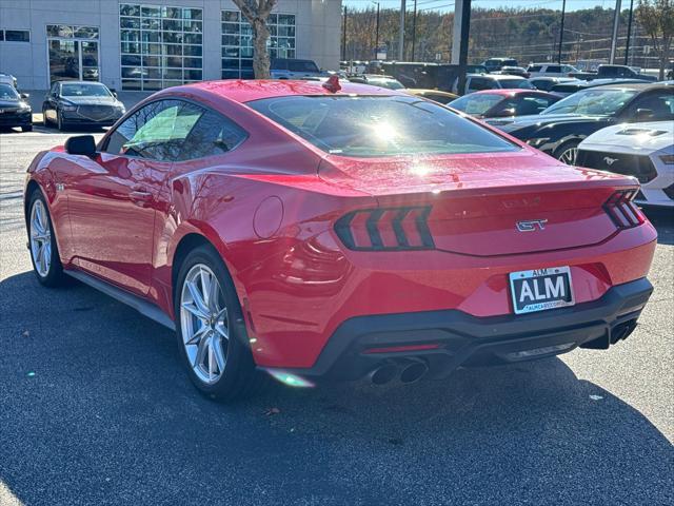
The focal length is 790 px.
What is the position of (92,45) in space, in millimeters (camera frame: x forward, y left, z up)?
(40875, 12660, 10699)

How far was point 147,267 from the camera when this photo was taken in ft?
14.9

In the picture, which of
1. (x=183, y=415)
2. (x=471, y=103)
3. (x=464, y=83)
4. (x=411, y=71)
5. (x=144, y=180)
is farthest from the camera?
(x=411, y=71)

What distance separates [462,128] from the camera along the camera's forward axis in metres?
4.62

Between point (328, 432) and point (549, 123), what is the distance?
8.20 metres

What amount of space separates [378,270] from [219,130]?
1.57 m

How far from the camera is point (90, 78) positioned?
41.1 meters

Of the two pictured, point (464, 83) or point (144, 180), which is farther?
point (464, 83)

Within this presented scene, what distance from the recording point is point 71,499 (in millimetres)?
3049

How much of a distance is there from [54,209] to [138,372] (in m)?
1.89

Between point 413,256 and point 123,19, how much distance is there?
41.8 m

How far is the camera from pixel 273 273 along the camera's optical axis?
3.39 m

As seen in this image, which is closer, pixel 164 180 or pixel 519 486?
pixel 519 486

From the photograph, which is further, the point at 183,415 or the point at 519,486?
the point at 183,415

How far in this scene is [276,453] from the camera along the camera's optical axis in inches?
135

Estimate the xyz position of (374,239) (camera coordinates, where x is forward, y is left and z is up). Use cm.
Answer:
(322, -15, 5)

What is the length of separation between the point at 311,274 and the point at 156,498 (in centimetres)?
106

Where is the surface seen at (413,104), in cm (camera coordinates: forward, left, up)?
(480, -46, 90)

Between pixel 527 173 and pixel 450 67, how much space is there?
1198 inches

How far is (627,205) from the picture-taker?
3.96 meters

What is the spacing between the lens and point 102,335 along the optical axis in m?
5.02

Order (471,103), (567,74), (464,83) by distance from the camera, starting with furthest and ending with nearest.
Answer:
(567,74)
(464,83)
(471,103)

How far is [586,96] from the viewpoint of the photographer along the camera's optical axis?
12.1 meters
